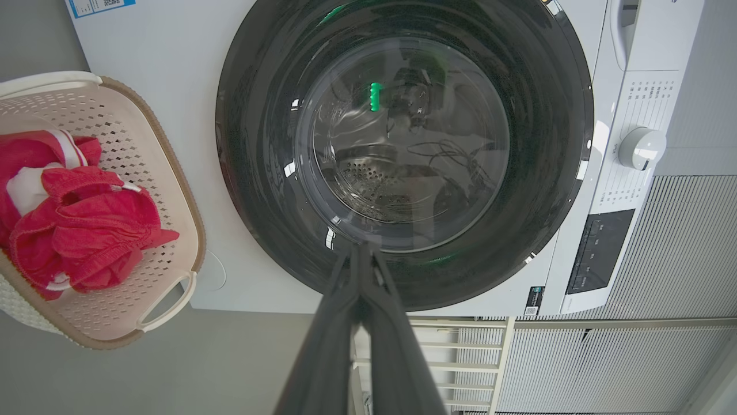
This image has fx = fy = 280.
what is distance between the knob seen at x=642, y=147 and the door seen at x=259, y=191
48.5 centimetres
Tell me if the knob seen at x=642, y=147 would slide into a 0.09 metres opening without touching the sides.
yes
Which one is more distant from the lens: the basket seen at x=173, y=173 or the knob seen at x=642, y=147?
The basket is further away.
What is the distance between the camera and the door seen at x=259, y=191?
I'd say 38.9 centimetres.
